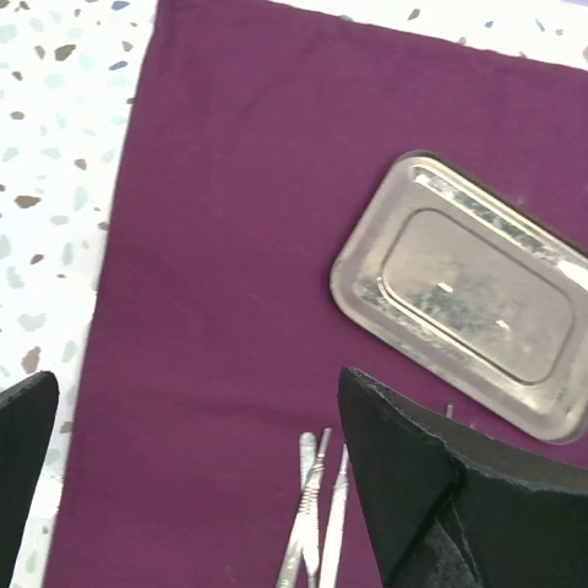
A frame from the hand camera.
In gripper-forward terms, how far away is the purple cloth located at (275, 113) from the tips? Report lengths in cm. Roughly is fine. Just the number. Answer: 31
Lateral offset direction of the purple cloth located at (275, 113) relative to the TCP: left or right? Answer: right
